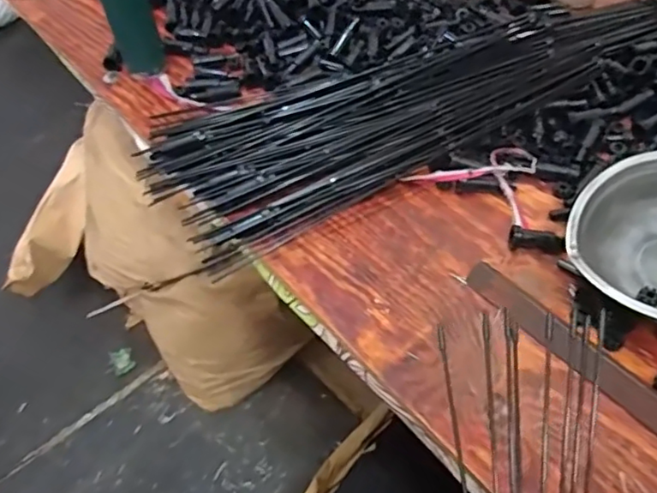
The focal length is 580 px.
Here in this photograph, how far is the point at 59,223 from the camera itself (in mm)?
1396

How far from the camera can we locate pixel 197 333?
3.961 feet

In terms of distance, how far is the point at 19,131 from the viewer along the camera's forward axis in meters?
1.93

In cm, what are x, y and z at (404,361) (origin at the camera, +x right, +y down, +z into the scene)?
(7.1, 10.7, 55.2)

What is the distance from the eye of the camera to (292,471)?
126.8 cm

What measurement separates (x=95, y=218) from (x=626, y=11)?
1.00 meters

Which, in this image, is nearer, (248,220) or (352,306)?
(352,306)

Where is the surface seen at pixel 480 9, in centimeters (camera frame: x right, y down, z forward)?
(23.4, -36.5, 87.5)

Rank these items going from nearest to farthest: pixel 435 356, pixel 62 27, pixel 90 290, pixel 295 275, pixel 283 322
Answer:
1. pixel 435 356
2. pixel 295 275
3. pixel 62 27
4. pixel 283 322
5. pixel 90 290

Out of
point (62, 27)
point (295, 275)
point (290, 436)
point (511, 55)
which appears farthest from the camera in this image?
point (290, 436)

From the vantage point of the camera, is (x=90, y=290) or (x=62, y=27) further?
(x=90, y=290)

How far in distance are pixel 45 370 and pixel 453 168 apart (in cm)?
122.5

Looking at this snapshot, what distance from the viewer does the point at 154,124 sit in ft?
2.47

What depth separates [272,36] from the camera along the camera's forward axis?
84.6 cm

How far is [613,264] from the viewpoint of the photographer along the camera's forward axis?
0.58m

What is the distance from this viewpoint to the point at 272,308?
1142mm

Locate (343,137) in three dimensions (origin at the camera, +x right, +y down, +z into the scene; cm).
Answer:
(1.7, -13.2, 69.4)

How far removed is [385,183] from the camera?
0.68m

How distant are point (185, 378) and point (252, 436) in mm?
199

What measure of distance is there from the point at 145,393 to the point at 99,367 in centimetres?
14.3

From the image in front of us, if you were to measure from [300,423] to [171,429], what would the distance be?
294 millimetres

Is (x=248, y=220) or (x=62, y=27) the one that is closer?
(x=248, y=220)

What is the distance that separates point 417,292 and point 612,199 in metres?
0.21
